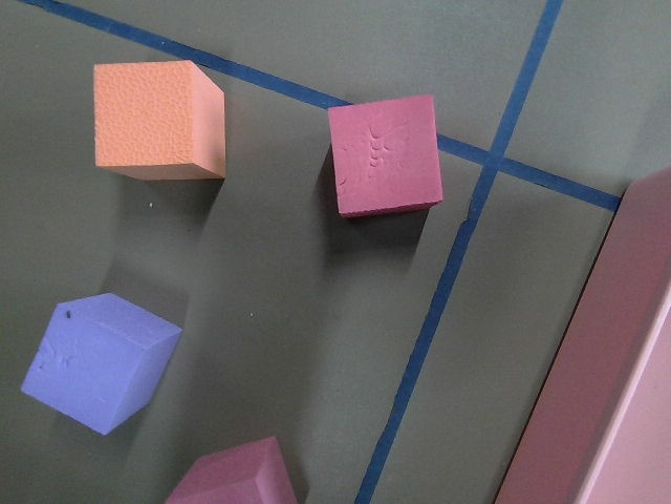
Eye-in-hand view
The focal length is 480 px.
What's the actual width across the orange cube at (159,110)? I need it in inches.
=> Approx. 3.1in.
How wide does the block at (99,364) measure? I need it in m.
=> Approx. 0.080m.
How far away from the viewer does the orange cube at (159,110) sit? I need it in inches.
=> Approx. 11.1in.
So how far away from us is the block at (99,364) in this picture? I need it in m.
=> Approx. 0.289m.
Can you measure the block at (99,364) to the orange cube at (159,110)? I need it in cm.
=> Approx. 15.5cm.
